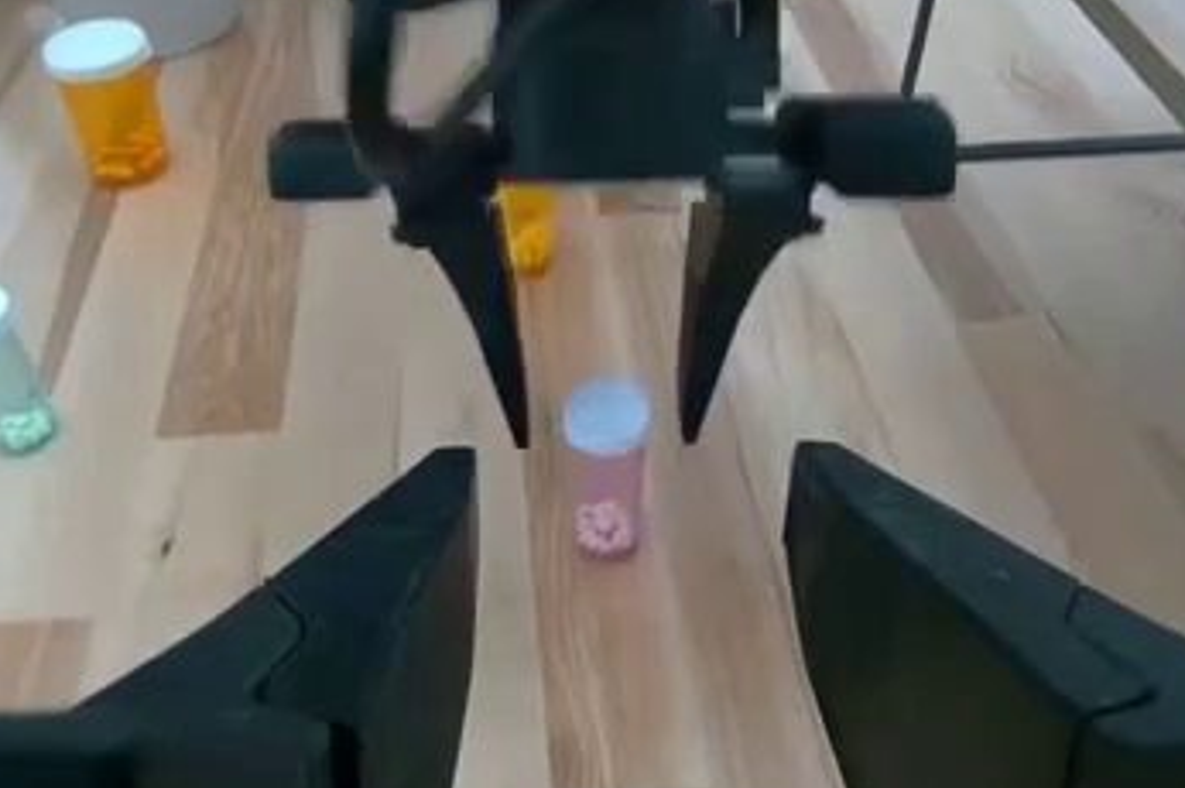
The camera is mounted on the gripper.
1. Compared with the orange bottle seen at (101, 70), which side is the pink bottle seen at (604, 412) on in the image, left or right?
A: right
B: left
A
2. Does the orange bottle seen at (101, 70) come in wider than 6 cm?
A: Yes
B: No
B
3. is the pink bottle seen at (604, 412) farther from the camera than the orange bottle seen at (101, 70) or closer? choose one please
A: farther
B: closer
B
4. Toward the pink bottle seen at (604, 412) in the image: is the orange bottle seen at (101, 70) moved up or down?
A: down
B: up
A
